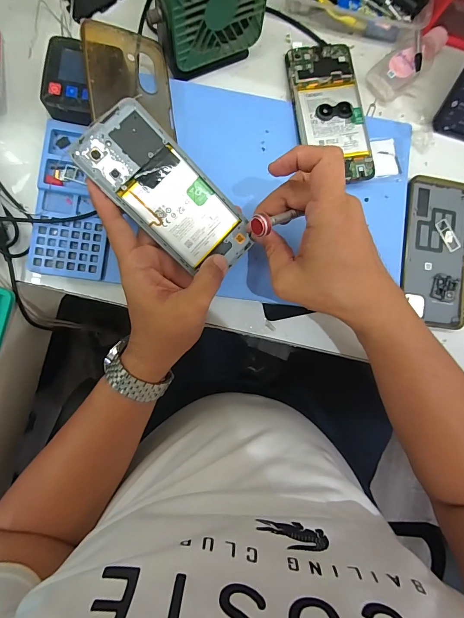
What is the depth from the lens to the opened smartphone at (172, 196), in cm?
29.3
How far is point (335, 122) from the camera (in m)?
0.35
